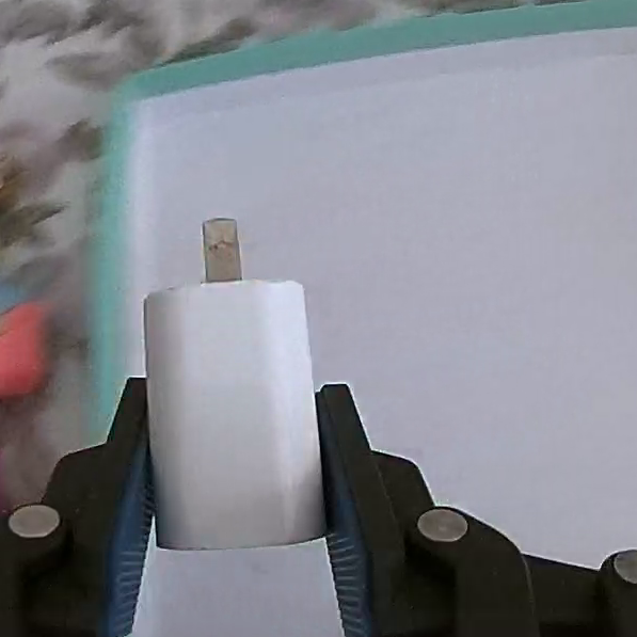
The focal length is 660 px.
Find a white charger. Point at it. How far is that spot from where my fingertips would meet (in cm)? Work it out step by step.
Where the fingertips would meet: at (234, 408), depth ≈ 12.9 cm
White charger: at (232, 420), depth ≈ 10.0 cm
Ahead = object depth − fingertip depth = 10.0 − 12.9 = -2.9 cm
Right of the fingertips ≈ -0.1 cm
Down from the fingertips ≈ -0.6 cm
Total distance = √(ahead² + right² + down²) = √((-2.9)² + (-0.1)² + (-0.6)²) = 3.0 cm
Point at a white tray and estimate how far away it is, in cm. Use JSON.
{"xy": [605, 267], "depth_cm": 19.7}
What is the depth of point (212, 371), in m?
0.10
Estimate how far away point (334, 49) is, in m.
0.24
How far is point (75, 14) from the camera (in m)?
0.31
